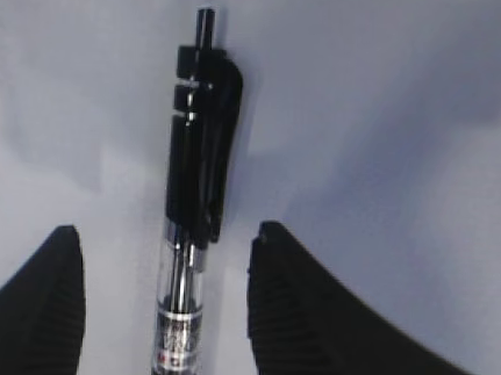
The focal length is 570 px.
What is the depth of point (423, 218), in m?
0.14
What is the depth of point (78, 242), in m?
0.11
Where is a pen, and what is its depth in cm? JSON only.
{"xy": [209, 81], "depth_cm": 13.1}
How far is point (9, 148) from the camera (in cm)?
15.5
